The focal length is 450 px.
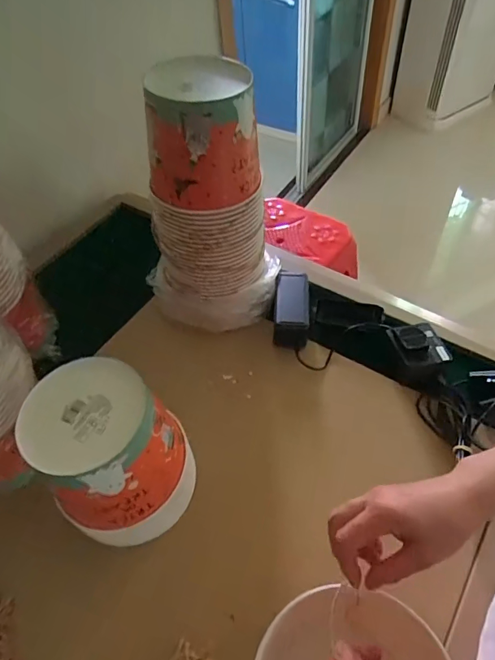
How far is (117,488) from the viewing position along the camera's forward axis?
1.452 ft

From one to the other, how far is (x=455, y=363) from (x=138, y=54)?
3.587 feet

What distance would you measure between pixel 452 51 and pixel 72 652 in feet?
8.23

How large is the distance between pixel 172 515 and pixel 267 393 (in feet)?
0.70

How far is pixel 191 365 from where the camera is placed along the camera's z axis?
0.69 metres

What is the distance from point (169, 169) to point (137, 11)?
815mm

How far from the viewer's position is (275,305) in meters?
0.76

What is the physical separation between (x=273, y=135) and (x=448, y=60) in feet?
3.20

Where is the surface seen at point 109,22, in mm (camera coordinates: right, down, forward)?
(-335, -750, 1100)

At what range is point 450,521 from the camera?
35.5cm

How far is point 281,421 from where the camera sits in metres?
0.65

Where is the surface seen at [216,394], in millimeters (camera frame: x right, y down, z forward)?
(-47, 95, 672)

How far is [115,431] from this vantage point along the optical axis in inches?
17.56

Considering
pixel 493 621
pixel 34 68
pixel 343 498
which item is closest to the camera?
pixel 493 621

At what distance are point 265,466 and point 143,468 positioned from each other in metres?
0.23

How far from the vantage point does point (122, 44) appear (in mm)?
1134

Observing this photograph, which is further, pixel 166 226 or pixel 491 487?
pixel 166 226

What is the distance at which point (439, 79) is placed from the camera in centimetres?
231.1

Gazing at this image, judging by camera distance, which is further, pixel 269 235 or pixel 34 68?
pixel 34 68

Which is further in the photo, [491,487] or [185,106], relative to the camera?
[185,106]

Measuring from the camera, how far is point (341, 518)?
1.253ft

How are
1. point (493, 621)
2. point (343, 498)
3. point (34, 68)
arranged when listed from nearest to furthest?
point (493, 621) → point (343, 498) → point (34, 68)

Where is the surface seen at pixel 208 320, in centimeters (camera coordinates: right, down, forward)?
(-6.3, -1.6, 72.9)
